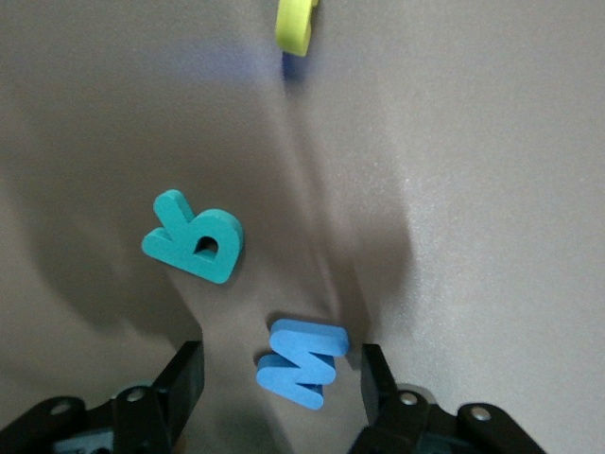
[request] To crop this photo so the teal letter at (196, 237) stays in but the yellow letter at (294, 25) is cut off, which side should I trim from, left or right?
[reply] right
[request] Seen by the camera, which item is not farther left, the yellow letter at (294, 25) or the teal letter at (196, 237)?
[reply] the yellow letter
